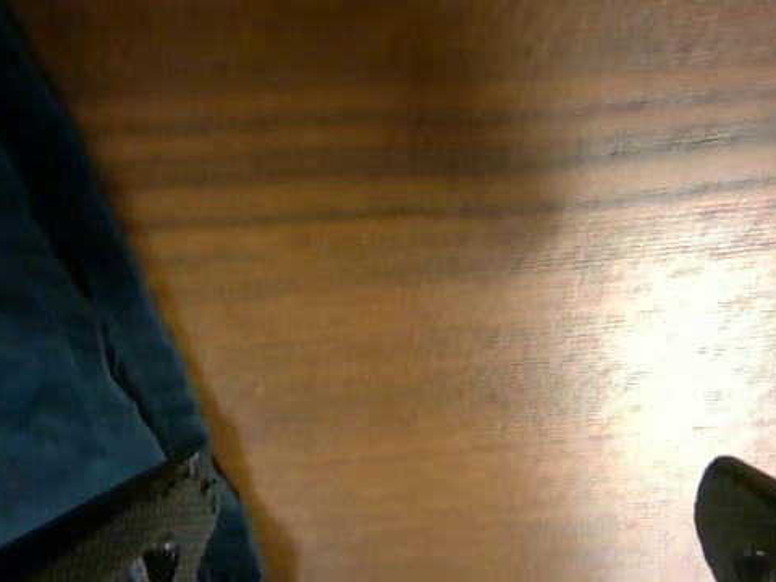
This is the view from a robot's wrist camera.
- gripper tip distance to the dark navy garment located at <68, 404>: 11.2 centimeters
